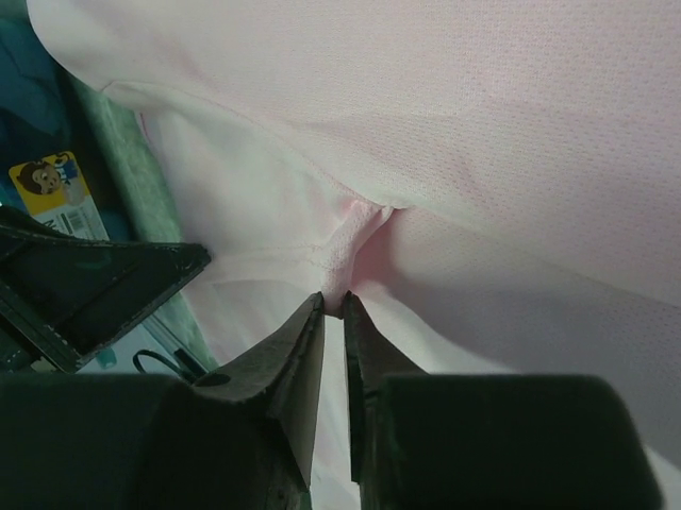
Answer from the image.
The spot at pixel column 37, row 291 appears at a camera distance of 0.20 m.
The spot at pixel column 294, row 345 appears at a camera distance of 0.10 m.
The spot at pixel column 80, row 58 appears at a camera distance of 0.20 m.
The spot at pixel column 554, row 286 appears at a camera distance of 0.10 m.
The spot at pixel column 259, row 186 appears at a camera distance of 0.18 m.
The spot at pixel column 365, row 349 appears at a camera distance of 0.09 m.
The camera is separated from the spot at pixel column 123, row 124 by 0.29 m.
